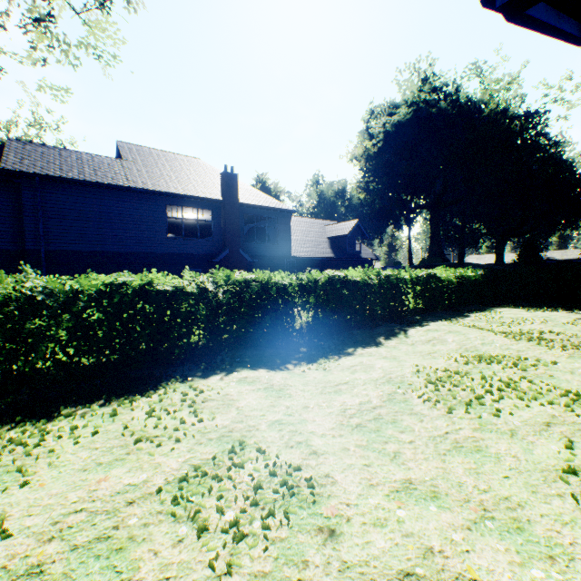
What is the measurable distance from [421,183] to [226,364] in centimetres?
4984

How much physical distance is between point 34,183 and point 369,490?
700 inches

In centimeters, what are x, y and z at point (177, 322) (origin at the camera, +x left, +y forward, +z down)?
(308, 791, 88)

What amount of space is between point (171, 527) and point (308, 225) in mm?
27004

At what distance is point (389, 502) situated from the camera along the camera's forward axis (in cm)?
295

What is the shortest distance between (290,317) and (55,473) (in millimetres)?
7312

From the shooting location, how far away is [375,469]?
3543 millimetres

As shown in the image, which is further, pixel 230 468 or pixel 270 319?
pixel 270 319

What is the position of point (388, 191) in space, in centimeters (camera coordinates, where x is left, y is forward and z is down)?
(-1773, 5228, -1789)

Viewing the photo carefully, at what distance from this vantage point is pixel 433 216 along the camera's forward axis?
50.6 m

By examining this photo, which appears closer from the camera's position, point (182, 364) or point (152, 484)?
point (152, 484)

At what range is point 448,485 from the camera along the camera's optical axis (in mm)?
3375

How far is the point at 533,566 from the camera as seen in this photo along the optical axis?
233 centimetres

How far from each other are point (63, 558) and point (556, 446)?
587 centimetres

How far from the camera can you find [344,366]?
25.7ft

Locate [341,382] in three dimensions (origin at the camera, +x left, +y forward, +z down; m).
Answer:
(-1.18, 6.67, 2.11)

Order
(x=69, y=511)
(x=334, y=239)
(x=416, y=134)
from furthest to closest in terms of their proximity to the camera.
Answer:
(x=416, y=134)
(x=334, y=239)
(x=69, y=511)

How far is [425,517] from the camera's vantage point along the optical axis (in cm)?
277

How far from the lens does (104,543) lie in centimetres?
256

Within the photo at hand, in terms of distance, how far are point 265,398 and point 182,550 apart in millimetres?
3096

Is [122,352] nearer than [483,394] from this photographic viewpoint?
No

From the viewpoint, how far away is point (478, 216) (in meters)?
52.0

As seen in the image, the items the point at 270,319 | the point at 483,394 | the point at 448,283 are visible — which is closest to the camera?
the point at 483,394
